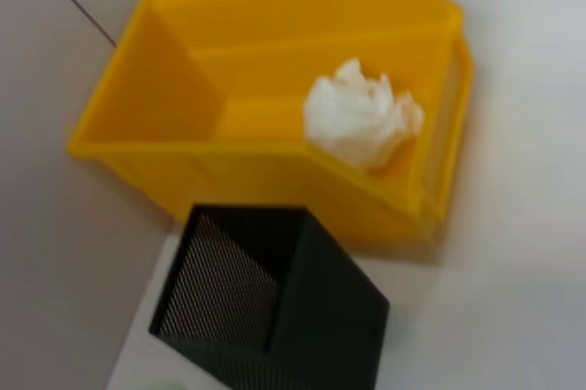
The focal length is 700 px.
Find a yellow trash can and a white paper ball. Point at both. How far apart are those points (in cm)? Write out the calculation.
Yellow trash can: at (152, 93), depth ≈ 50.9 cm
White paper ball: at (363, 119), depth ≈ 43.6 cm
Offset in the image plane ≈ 13.8 cm
Depth offset = 50.9 - 43.6 = 7.3 cm
Straight-line distance = √(offset in the image plane² + depth offset²) = √(13.8² + 7.3²) = 15.6 cm
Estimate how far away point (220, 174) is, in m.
0.413
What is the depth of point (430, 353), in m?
0.376
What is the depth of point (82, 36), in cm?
47.6
